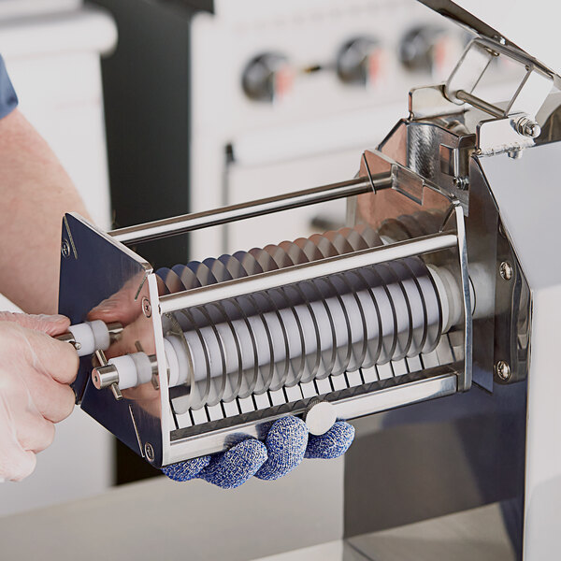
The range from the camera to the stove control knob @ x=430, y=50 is 66 in.
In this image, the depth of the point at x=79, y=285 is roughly 28 in.
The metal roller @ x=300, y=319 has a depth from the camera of 28 in.
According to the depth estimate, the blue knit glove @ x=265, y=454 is 28 in from the camera.
